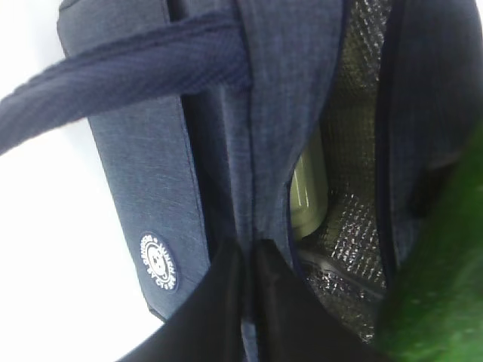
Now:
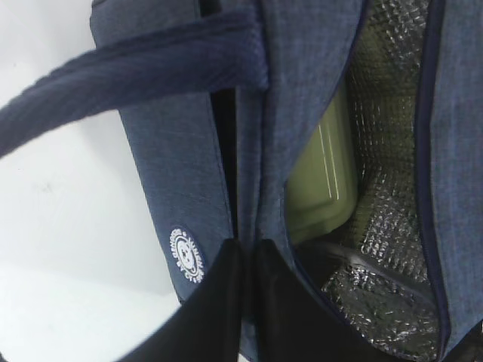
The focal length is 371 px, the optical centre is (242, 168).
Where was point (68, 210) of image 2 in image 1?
[34, 217]
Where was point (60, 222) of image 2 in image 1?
[26, 230]
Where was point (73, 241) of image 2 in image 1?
[39, 250]
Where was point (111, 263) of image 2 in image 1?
[79, 272]
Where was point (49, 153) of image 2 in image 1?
[14, 159]
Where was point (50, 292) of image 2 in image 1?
[16, 302]
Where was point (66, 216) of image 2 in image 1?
[31, 223]
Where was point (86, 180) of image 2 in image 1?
[53, 186]
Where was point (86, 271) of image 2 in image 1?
[53, 281]
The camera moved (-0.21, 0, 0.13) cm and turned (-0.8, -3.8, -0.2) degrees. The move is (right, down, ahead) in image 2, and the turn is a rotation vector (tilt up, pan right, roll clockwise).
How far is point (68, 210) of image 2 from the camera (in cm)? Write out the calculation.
In image 1: (34, 217)
Lens distortion: small
With the camera's turn undone = (34, 217) rotated by (0.8, 3.8, 0.2) degrees = (65, 210)
Parallax in x = 65 - 68 = -3 px, too small to triangulate
Depth by eye ~ 26.1 cm
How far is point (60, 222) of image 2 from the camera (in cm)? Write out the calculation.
In image 1: (26, 230)
Lens distortion: small
With the camera's turn undone = (26, 230) rotated by (0.8, 3.8, 0.2) degrees = (58, 222)
Parallax in x = 58 - 60 = -2 px, too small to triangulate
Depth by eye ~ 26.0 cm
